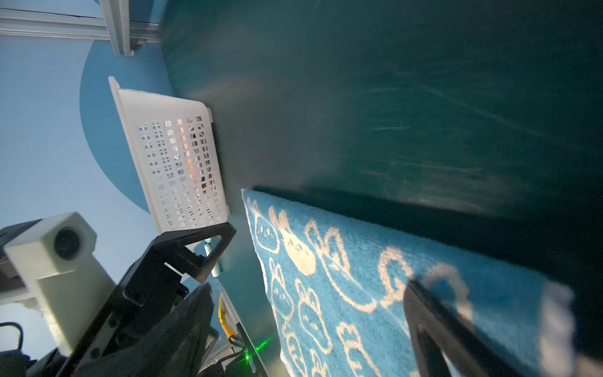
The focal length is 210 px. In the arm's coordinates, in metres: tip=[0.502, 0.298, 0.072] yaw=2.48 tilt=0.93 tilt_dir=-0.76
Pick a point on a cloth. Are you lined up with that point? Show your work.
Cloth: at (340, 264)
Going straight down, the gripper lands at: (359, 254)
Error right in the image ≈ -0.014 m
Error up in the image ≈ -0.018 m
Image right, in the arm's axes = (cos(yaw), sin(yaw)) = (cos(2.48), sin(2.48)) = (-0.789, 0.614)
Image up, in the arm's axes = (-sin(yaw), cos(yaw)) = (-0.614, -0.789)
Move = error right × image right + error up × image up = -0.014 × (-0.789, 0.614) + (-0.018) × (-0.614, -0.789) = (0.022, 0.006) m
Goal = tip + move = (0.502, 0.298) + (0.022, 0.006) = (0.524, 0.304) m
Length of the move = √(0.022² + 0.006²) = 0.023 m
Lined up (within 0.02 m)? 0.023 ≥ 0.02, so no
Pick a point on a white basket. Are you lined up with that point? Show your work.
White basket: at (166, 123)
Going straight down, the gripper lands at: (359, 254)
Error right in the image ≈ -0.268 m
Error up in the image ≈ 0.036 m
Image right, in the arm's axes = (cos(yaw), sin(yaw)) = (cos(2.48), sin(2.48)) = (-0.789, 0.614)
Image up, in the arm's axes = (-sin(yaw), cos(yaw)) = (-0.614, -0.789)
Move = error right × image right + error up × image up = -0.268 × (-0.789, 0.614) + 0.036 × (-0.614, -0.789) = (0.189, -0.193) m
Goal = tip + move = (0.502, 0.298) + (0.189, -0.193) = (0.691, 0.105) m
Length of the move = √(0.189² + (-0.193)²) = 0.270 m
Lined up (within 0.02 m)? 0.270 ≥ 0.02, so no
